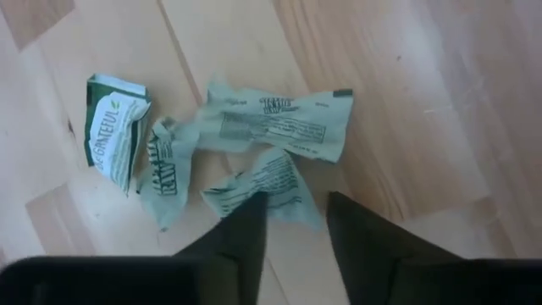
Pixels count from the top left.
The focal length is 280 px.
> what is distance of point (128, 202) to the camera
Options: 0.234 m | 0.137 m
0.137 m
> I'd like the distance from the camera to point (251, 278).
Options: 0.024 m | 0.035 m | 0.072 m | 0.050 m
0.072 m
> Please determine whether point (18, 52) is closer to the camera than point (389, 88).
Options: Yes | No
No
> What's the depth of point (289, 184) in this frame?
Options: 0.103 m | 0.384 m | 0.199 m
0.103 m
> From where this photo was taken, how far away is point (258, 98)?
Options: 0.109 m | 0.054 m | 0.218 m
0.109 m
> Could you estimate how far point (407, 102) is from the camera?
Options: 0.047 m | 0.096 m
0.096 m
